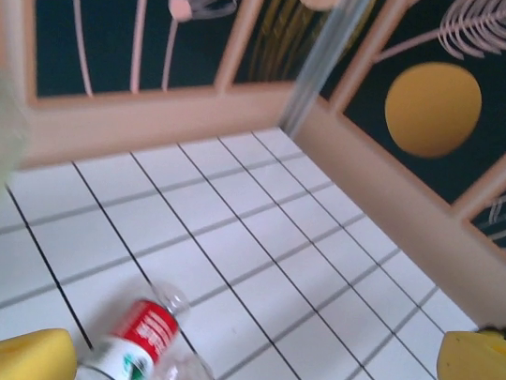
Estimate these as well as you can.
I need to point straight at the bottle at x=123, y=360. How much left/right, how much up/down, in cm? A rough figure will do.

Left: 13 cm, down: 21 cm

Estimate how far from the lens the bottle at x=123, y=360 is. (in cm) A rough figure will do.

36 cm

